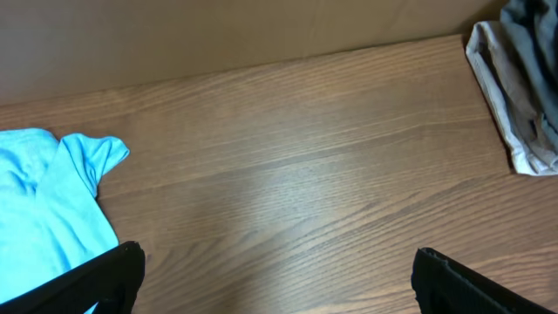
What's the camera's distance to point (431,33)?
50.1 centimeters
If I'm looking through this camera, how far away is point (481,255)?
42.1 centimeters
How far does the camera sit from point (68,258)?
36.1 centimeters
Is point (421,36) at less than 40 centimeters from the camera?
no
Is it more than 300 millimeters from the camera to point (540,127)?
yes
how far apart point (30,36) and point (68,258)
26.6 centimeters
